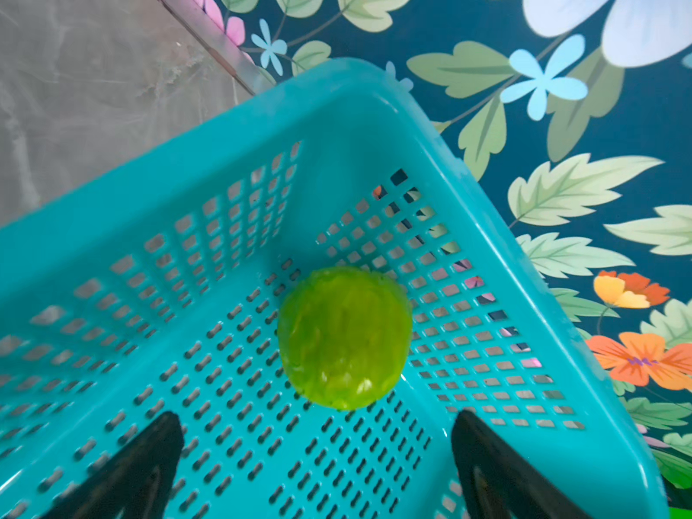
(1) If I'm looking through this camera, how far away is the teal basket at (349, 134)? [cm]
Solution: Approx. 13.3cm
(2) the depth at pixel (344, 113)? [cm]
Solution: Approx. 12.4cm
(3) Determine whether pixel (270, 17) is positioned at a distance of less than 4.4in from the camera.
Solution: No
